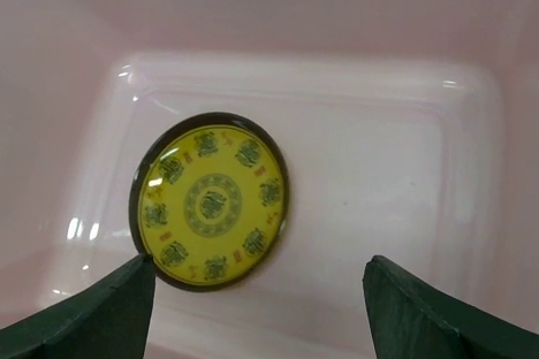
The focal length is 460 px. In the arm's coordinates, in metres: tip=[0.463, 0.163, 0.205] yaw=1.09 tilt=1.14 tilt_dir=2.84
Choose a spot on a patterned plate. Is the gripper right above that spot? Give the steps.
Patterned plate: at (209, 200)
Where the gripper would land: (361, 295)
Error right in the image: about -0.123 m
Error up in the image: about 0.082 m
Image right, in the arm's axes = (cos(yaw), sin(yaw)) = (cos(1.09), sin(1.09)) = (0.462, 0.887)
Image up, in the arm's axes = (-sin(yaw), cos(yaw)) = (-0.887, 0.462)
Move = error right * image right + error up * image up = -0.123 * (0.462, 0.887) + 0.082 * (-0.887, 0.462) = (-0.130, -0.071) m
Goal = tip + move = (0.463, 0.163) + (-0.130, -0.071) = (0.333, 0.092) m
Length of the move = sqrt((-0.130)^2 + (-0.071)^2) = 0.148 m
Lined up (within 0.02 m)? 0.148 >= 0.02, so no
